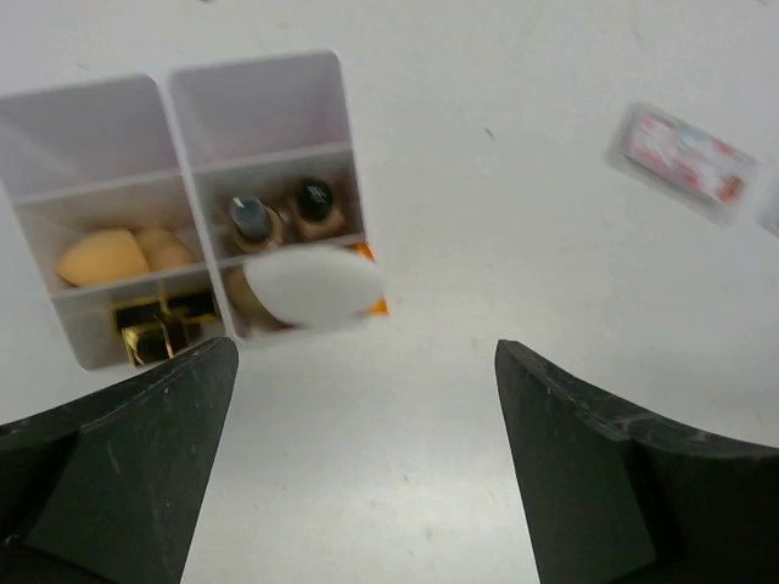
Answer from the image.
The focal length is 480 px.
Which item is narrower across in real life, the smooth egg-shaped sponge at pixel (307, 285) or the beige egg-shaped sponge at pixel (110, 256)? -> beige egg-shaped sponge
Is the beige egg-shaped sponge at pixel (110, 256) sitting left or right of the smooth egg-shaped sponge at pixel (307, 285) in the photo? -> left
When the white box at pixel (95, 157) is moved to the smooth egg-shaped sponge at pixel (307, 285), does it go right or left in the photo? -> right
